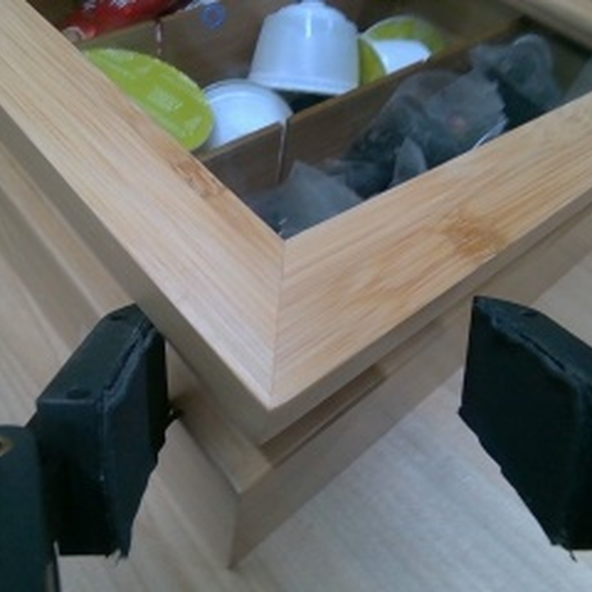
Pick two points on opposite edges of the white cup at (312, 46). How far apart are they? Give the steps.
True size ≈ 3.8 cm
Endpoints: (260, 41), (356, 51)
Size in the image = √((356 - 260)² + (51 - 41)²) = 97 px
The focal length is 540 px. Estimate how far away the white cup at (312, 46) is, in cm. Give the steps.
Depth = focal length · true size / size in the image = 540 · 3.8 / 97 = 21.2 cm
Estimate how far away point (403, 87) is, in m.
0.184
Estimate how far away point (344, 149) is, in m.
0.186
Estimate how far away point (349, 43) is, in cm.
21.1
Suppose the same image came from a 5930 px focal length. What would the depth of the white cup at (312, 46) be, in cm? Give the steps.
Depth = focal length · true size / size in the image = 5930 · 3.8 / 97 = 232.3 cm
